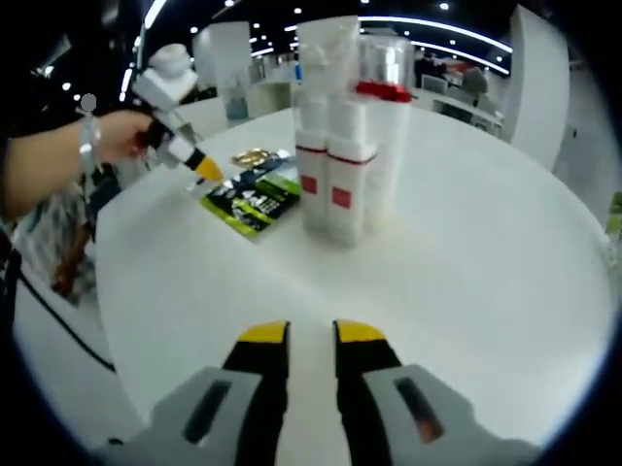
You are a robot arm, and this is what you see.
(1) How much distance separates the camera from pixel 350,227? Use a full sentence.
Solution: The distance from the camera to pixel 350,227 is 15.7 centimetres.
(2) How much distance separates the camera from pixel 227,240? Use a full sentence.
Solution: The distance from the camera to pixel 227,240 is 19.5 centimetres.
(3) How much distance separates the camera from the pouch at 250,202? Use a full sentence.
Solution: The distance from the camera to the pouch at 250,202 is 22.9 centimetres.
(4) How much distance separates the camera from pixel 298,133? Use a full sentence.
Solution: The distance from the camera to pixel 298,133 is 13.4 centimetres.
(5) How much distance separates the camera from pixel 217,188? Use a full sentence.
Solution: The distance from the camera to pixel 217,188 is 25.8 centimetres.
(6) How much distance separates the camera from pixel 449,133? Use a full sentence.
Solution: The distance from the camera to pixel 449,133 is 47.6 centimetres.
